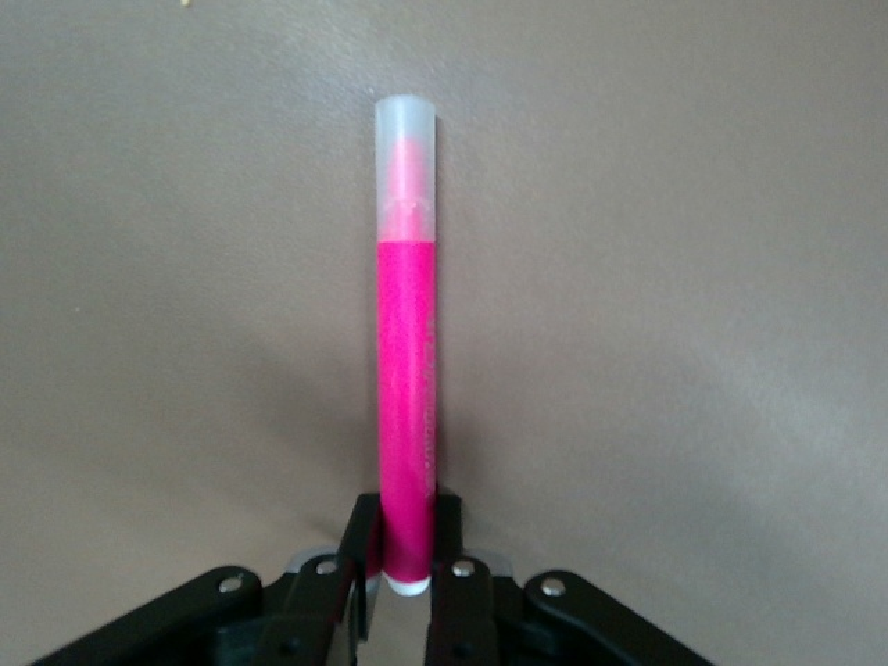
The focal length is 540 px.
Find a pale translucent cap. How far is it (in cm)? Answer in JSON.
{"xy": [405, 117], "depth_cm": 12.9}
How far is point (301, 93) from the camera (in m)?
0.142
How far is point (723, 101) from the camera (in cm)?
13.8
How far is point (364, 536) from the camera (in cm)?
13.4
